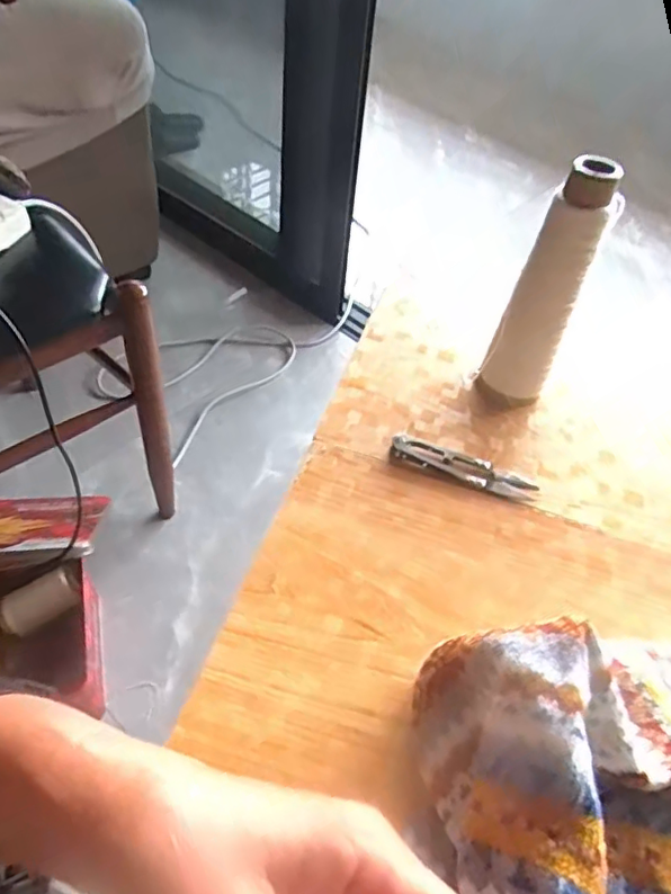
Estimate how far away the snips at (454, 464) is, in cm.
45.4
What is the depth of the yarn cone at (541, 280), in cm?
44.7
